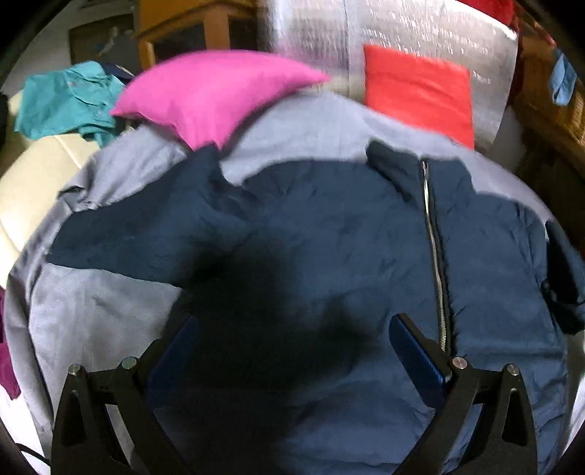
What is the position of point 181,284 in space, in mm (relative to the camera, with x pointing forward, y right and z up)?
(179, -98, -29)

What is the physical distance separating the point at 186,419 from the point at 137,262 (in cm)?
14.1

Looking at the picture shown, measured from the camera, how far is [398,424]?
10.8cm

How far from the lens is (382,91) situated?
0.516m

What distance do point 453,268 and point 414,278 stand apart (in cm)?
4.9

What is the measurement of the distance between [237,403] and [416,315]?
15.3 cm

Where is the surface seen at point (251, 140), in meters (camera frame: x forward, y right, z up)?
(0.413, -0.083, 0.226)

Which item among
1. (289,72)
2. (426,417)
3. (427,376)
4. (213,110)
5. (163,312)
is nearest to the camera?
(427,376)

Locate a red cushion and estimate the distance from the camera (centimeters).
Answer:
(417, 91), 48.0 centimeters

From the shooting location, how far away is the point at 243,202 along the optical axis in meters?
0.232

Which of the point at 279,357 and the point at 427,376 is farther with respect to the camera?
the point at 279,357

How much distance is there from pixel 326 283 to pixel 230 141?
371 mm

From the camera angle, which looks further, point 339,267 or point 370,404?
point 339,267

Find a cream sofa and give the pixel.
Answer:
(29, 182)

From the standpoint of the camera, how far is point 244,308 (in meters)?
0.168

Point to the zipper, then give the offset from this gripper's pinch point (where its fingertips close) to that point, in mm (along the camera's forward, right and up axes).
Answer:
[434,255], offset (68, 147, 31)

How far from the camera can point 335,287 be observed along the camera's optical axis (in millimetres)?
181

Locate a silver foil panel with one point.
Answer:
(420, 33)

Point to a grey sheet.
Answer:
(95, 314)

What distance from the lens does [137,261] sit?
17.1 centimetres

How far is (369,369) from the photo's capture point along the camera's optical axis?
0.136 metres

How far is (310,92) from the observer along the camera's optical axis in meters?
0.443

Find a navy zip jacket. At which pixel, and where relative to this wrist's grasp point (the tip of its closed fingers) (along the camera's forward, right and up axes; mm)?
(329,234), offset (85, 36, 52)
